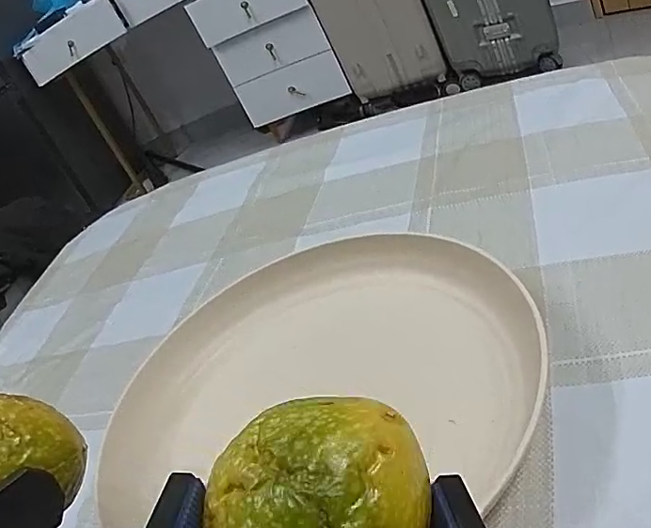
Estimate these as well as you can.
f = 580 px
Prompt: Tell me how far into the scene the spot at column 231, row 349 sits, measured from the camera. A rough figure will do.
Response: Approx. 30 cm

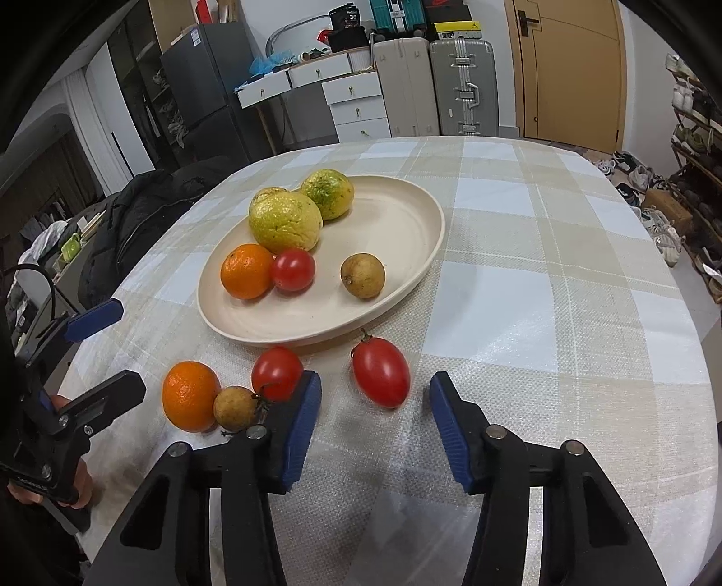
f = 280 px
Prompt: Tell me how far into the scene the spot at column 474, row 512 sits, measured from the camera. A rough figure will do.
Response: Approx. 9 cm

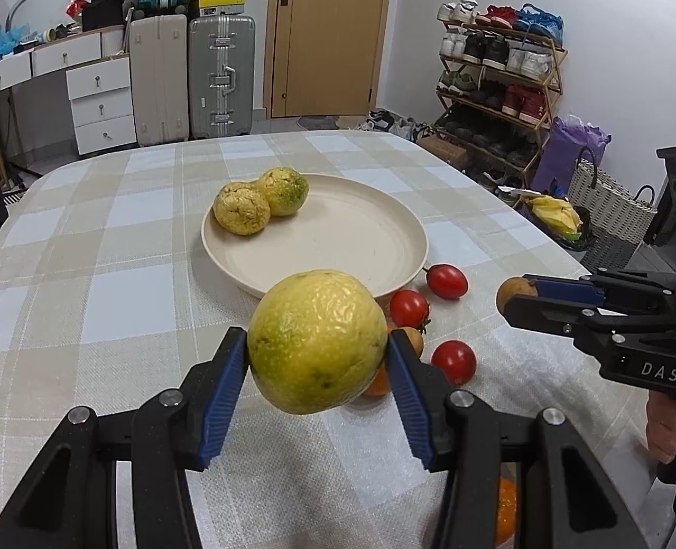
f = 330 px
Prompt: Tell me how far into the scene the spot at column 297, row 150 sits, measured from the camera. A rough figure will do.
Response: Approx. 58 cm

